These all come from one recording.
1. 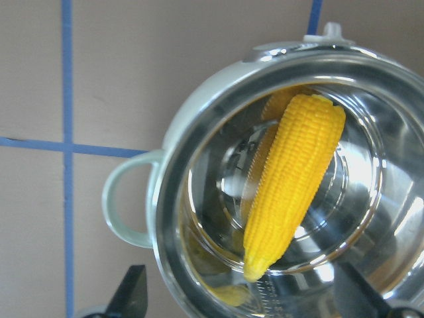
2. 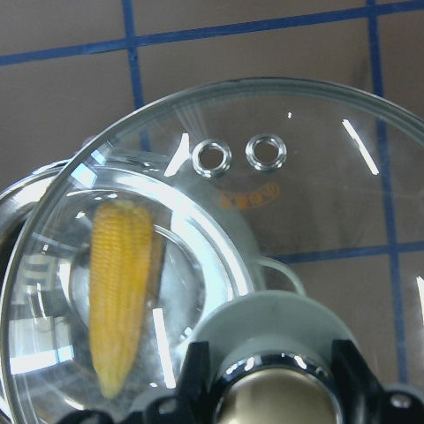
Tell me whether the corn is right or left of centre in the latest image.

left

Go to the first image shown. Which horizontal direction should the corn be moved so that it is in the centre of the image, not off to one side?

left

